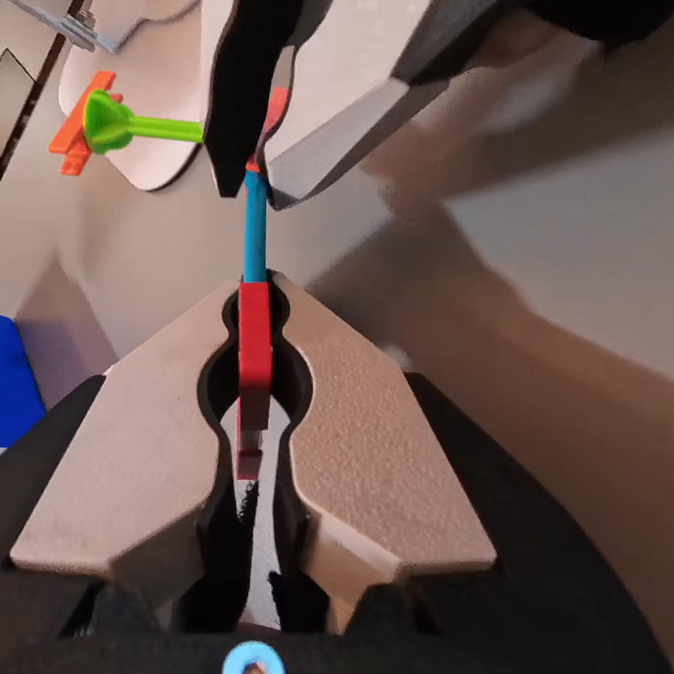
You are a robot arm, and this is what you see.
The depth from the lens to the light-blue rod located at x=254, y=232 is 12 centimetres.
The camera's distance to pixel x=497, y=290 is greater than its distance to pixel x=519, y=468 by 6 centimetres.
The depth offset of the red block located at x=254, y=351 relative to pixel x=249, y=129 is -2 centimetres.
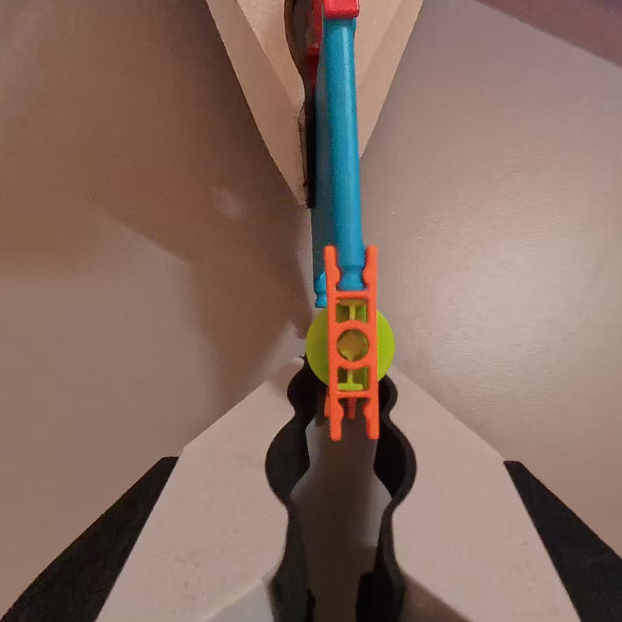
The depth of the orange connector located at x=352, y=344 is 10 centimetres.
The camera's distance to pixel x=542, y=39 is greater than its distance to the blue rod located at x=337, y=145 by 10 centimetres.
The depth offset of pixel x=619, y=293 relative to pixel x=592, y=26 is -4 centimetres.
